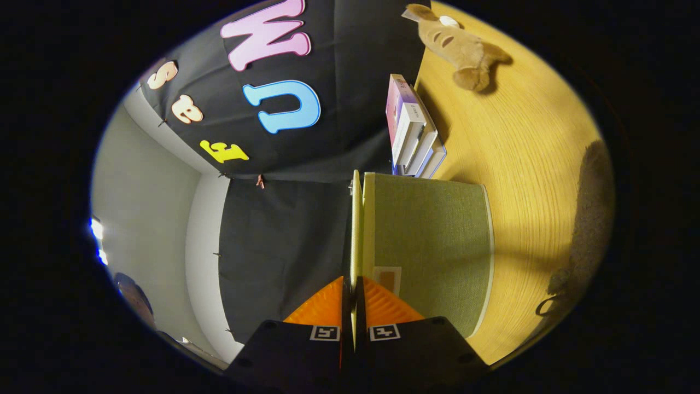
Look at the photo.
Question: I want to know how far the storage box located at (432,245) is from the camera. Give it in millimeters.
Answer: Around 161 mm.

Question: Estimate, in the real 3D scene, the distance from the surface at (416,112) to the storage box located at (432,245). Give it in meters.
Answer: Around 0.247 m.

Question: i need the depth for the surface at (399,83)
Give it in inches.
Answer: Around 12.3 in.

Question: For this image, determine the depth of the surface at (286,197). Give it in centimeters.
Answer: Around 121.0 cm.

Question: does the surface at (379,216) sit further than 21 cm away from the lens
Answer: No.

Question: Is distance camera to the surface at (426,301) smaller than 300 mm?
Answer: Yes.

